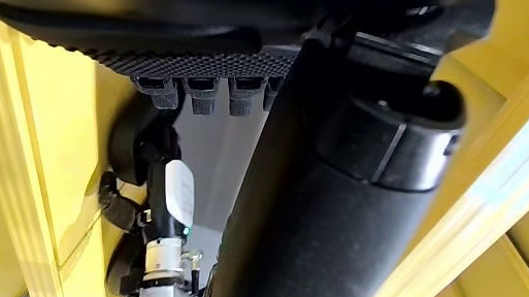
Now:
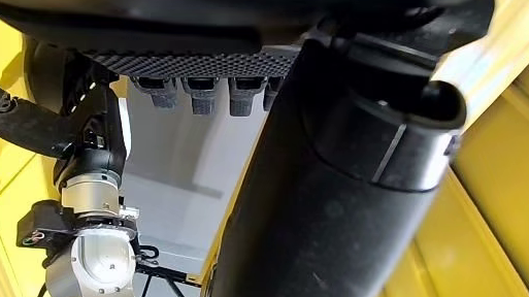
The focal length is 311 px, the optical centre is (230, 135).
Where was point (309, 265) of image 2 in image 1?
on the gripper
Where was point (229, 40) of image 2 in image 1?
on the gripper
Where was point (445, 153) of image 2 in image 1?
on the gripper
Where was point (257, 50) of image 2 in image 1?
on the gripper
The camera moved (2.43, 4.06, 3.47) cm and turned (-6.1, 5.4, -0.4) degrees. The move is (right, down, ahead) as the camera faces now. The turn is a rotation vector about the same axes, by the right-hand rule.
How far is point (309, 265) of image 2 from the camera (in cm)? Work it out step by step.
Same point in image 1: it moves with the camera, so can't triangulate
Estimated depth ≈ 7.2 cm
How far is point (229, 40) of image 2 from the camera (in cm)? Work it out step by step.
Same point in image 1: it moves with the camera, so can't triangulate
Estimated depth ≈ 6.3 cm
